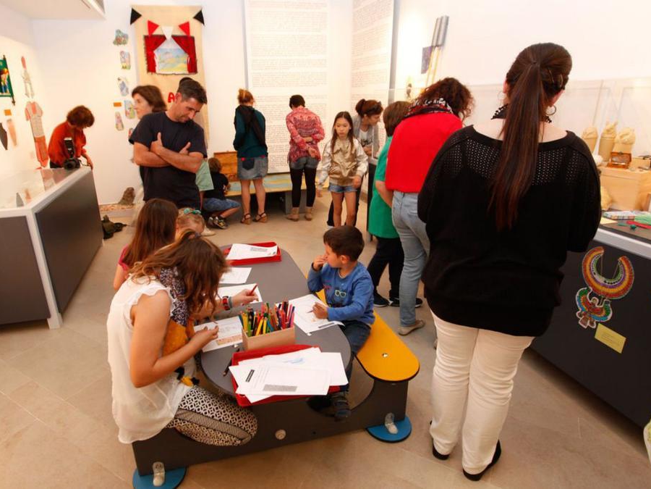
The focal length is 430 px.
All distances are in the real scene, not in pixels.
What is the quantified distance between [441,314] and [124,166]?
585 centimetres

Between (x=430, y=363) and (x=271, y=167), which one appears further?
(x=271, y=167)

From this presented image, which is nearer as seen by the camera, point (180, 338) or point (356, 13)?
point (180, 338)

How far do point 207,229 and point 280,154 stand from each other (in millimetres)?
2296

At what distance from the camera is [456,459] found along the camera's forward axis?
1.99 m

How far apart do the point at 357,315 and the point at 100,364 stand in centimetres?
168

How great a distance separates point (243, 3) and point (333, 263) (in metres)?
5.47

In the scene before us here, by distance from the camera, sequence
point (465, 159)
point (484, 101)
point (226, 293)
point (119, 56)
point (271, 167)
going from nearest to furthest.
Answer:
point (465, 159)
point (226, 293)
point (484, 101)
point (119, 56)
point (271, 167)

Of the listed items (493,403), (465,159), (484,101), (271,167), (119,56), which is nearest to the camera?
(465,159)

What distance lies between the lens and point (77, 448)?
1917 millimetres

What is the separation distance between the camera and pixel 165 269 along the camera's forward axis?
1.50m

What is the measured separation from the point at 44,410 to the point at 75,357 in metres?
0.50

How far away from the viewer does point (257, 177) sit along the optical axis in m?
5.30

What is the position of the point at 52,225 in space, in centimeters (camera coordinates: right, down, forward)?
(-198, -14, 293)

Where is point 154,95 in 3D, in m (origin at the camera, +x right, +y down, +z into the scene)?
(-1.65, -1.43, 3.98)

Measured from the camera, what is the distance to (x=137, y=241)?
202 centimetres

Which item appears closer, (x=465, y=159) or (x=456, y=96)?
(x=465, y=159)

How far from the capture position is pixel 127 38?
5756mm

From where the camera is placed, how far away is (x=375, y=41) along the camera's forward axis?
19.5ft

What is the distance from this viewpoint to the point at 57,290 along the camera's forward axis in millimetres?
2903

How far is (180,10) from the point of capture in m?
5.84

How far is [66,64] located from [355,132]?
4063 mm

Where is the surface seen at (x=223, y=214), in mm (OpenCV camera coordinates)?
(-1277, -370, 5256)
